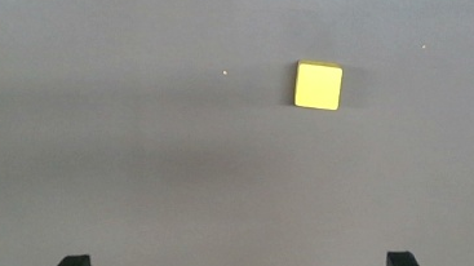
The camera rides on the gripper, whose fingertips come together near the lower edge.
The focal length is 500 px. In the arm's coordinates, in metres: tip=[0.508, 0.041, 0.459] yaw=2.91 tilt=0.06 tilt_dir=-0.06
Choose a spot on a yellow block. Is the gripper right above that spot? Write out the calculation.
Yellow block: at (317, 78)
Spot straight below the gripper: (281, 81)
Gap right in the image: about 0.043 m
Gap up in the image: about 0.011 m
Image right, in the arm's axes = (cos(yaw), sin(yaw)) = (cos(2.91), sin(2.91)) = (-0.973, 0.230)
Image up, in the arm's axes = (-sin(yaw), cos(yaw)) = (-0.230, -0.973)
Move = gap right * image right + gap up * image up = 0.043 * (-0.973, 0.230) + 0.011 * (-0.230, -0.973) = (-0.044, -0.001) m
Target = tip + move = (0.508, 0.041) + (-0.044, -0.001) = (0.464, 0.040) m
Length of the move = sqrt((-0.044)^2 + (-0.001)^2) = 0.044 m
Lined up (within 0.02 m)? 0.044 >= 0.02, so no
